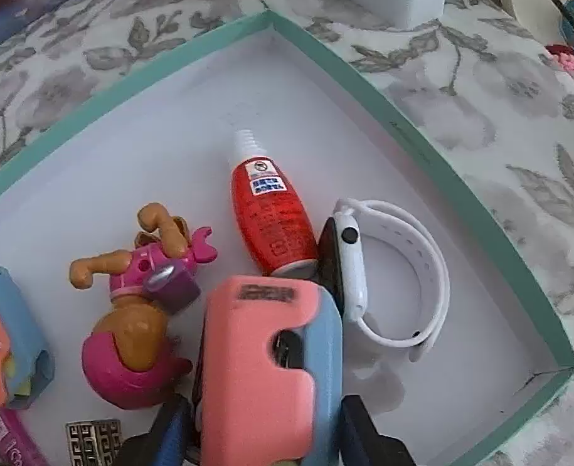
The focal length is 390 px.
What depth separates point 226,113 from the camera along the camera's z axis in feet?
0.659

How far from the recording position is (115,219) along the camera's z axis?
181 millimetres

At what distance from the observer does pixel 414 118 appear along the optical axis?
7.65 inches

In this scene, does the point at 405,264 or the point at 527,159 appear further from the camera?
the point at 527,159

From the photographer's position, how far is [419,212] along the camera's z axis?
16.8 cm

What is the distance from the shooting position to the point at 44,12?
0.302 meters

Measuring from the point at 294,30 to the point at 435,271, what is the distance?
14.5cm

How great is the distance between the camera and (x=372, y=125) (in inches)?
7.06

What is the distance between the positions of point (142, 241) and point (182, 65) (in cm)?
10.9

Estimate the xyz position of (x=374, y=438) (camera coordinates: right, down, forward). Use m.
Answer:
(0.022, 0.049, 0.082)

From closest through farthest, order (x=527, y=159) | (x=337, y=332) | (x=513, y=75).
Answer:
(x=337, y=332), (x=527, y=159), (x=513, y=75)

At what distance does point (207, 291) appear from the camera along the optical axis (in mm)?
160

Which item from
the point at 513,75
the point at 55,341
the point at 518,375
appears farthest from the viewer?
the point at 513,75

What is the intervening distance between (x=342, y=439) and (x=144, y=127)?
0.186 meters

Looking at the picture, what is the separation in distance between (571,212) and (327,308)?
0.517ft

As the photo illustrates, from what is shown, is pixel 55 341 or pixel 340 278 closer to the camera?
pixel 340 278

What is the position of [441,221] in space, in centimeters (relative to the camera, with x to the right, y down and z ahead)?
(6.9, -0.7, 16.4)

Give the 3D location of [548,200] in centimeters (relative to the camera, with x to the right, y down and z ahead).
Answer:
(13.8, -2.4, 17.0)

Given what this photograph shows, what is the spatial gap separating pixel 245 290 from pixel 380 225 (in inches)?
2.71

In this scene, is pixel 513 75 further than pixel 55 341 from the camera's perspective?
Yes

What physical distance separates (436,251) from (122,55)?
0.244 m

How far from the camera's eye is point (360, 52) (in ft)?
0.718

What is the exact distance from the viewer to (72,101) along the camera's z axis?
22.8 centimetres
